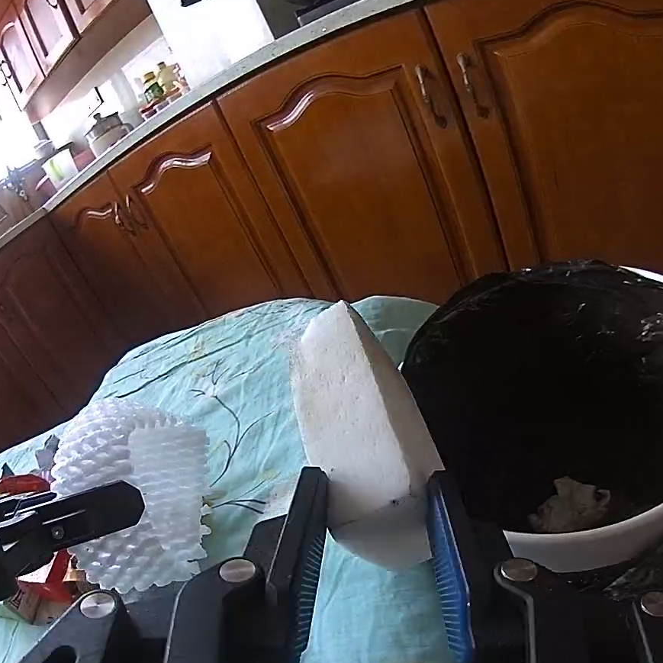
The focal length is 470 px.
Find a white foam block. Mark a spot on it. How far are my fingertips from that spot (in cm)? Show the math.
Where the fingertips would meet: pixel (376, 490), depth: about 12.9 cm
White foam block: pixel (364, 430), depth: about 12.4 cm
Forward = object depth - fingertip depth = 12.4 - 12.9 = -0.5 cm
Right of the fingertips: about -0.3 cm
Down from the fingertips: about -1.8 cm
Total distance = sqrt(forward^2 + right^2 + down^2) = sqrt((-0.5)^2 + (-0.3)^2 + (-1.8)^2) = 1.9 cm
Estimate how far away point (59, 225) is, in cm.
128.5
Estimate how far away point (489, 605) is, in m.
0.072
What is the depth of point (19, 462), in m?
0.491
